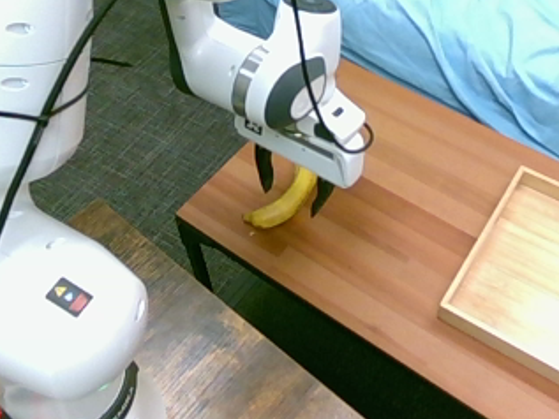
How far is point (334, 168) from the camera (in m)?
0.964
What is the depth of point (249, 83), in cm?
81.0
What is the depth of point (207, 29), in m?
0.824
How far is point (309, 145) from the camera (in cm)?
97.4
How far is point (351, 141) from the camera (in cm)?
94.1
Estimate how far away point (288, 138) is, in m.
0.989
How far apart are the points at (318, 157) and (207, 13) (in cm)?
27.5
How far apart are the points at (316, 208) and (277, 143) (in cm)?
11.6
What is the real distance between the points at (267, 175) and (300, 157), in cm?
9.5
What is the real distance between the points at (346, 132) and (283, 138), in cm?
11.6
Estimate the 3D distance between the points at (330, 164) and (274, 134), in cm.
9.7
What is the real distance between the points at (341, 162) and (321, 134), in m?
0.052
